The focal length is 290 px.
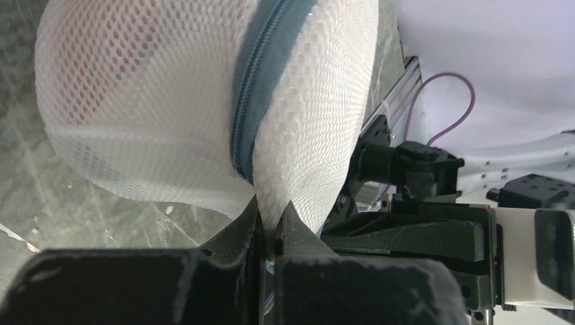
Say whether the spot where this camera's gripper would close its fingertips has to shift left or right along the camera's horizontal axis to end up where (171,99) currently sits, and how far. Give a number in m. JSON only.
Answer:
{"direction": "left", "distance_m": 0.043}

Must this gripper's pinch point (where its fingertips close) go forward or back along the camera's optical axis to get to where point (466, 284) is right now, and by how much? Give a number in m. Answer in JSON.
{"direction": "forward", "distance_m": 0.023}

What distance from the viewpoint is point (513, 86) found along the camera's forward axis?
0.55 meters

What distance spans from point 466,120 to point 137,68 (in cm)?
70.9

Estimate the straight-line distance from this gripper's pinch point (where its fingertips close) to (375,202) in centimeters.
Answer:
41.7

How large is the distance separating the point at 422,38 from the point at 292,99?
597mm

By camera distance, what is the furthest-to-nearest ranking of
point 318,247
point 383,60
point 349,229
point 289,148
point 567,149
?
1. point 383,60
2. point 567,149
3. point 349,229
4. point 289,148
5. point 318,247

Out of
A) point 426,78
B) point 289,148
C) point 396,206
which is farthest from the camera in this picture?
point 426,78

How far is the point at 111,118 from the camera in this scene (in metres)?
0.13

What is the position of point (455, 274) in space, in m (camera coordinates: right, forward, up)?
(0.103, 0.176, -0.067)

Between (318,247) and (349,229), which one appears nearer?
(318,247)

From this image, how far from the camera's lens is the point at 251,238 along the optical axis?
0.285 feet

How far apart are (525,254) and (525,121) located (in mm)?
548

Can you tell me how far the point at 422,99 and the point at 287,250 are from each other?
697 millimetres

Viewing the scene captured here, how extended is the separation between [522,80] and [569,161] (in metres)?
0.21

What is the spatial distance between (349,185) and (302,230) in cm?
39.1

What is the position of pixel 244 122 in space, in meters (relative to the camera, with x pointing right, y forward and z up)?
(-0.016, 0.109, 0.016)

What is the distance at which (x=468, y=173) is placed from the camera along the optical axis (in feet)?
1.31

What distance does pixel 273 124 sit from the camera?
108mm

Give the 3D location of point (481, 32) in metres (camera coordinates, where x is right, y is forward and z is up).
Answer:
(0.350, 0.521, 0.237)

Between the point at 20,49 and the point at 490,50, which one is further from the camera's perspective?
the point at 490,50

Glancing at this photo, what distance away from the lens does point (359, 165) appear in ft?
1.58

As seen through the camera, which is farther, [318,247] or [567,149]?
[567,149]

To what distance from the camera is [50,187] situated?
206mm

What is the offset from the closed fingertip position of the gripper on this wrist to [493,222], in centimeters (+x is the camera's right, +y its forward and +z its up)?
(13.3, 2.9, -1.8)

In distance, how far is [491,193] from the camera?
0.34 meters

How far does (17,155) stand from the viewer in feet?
0.62
